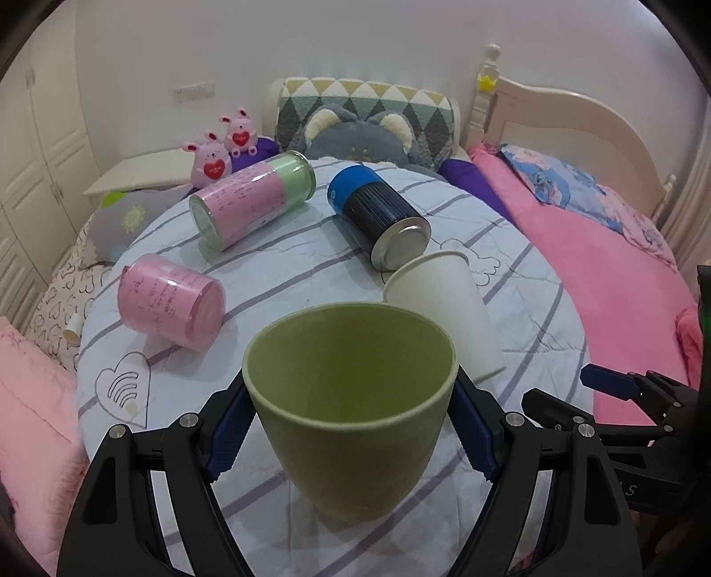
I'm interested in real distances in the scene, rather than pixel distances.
* **line length the spot at pixel column 225, row 311 to the spot at pixel column 393, row 228:** 15.5 centimetres
* **more distant of the spot at pixel column 380, row 500 / the spot at pixel column 393, row 228:** The spot at pixel column 393, row 228
* **the spot at pixel column 516, row 136 camera depth:** 92.0 centimetres
* **line length the spot at pixel column 380, row 500 to the spot at pixel column 184, row 207:** 37.6 centimetres
